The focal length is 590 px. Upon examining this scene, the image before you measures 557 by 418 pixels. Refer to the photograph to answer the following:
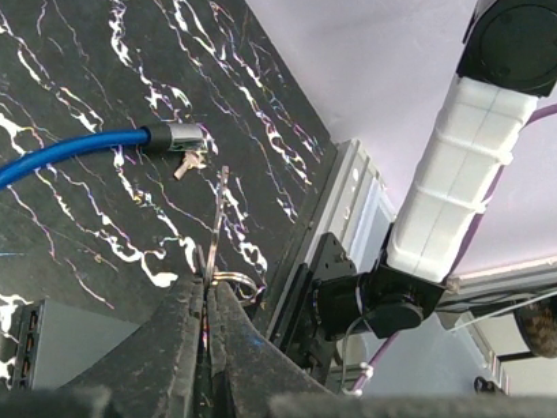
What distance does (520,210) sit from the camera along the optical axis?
85.9 cm

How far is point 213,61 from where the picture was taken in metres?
0.624

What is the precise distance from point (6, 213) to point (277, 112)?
395 millimetres

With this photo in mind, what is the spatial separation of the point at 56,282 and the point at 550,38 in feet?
1.167

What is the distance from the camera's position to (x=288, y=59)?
75.9cm

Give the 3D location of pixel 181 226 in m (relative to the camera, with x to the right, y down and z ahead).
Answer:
(-0.085, 0.016, 0.512)

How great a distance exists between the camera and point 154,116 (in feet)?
1.712

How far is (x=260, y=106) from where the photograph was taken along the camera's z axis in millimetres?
677

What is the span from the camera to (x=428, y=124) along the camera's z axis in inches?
31.98

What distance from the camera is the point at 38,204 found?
1.298 ft

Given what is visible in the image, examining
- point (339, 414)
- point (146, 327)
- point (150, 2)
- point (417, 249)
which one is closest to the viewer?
point (339, 414)

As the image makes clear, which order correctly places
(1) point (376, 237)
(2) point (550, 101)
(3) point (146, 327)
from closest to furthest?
1. (3) point (146, 327)
2. (2) point (550, 101)
3. (1) point (376, 237)

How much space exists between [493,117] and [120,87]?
29.5cm

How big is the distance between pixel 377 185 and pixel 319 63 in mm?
204

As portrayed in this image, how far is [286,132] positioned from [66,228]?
35.5cm

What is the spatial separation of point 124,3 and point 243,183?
20.8cm

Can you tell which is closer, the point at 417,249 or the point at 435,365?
the point at 417,249

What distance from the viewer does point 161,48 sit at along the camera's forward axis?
556 mm

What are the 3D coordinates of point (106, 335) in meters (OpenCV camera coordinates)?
(-0.115, 0.085, 0.383)

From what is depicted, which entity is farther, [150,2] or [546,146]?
[546,146]

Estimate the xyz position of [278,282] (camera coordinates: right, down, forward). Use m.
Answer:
(-0.001, 0.076, 0.610)

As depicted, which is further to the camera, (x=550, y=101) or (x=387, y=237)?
(x=550, y=101)

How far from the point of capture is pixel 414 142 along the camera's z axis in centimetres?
83.2
